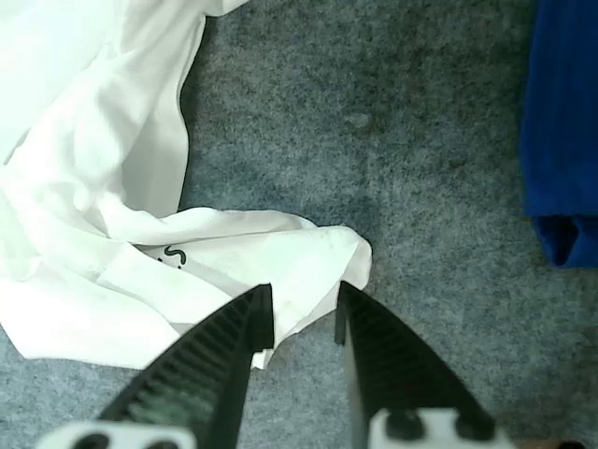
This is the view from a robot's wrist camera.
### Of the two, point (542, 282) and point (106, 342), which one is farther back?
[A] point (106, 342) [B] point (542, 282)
B

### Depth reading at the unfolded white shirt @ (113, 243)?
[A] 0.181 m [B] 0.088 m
A

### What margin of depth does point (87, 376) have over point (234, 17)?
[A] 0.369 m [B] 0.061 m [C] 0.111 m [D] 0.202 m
B

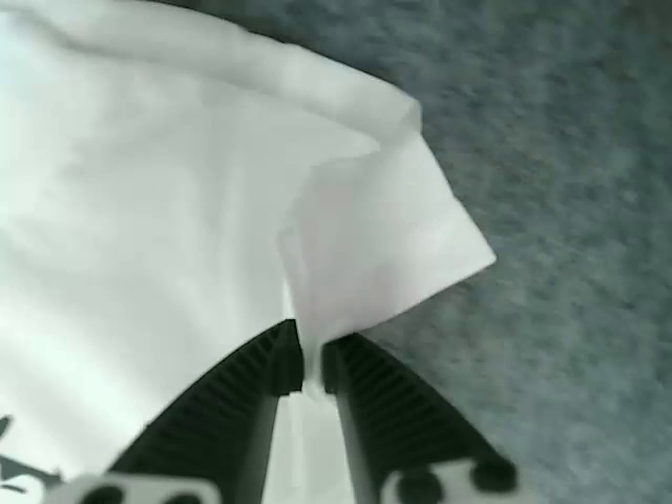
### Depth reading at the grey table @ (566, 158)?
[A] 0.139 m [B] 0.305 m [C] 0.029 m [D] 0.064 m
A

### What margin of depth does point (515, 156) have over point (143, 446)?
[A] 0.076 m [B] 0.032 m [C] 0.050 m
C

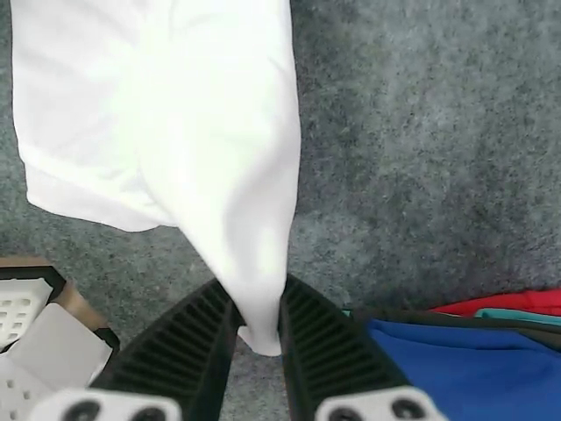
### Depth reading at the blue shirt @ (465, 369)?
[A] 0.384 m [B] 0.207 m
B

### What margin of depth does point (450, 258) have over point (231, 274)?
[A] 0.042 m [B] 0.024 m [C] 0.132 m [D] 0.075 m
C

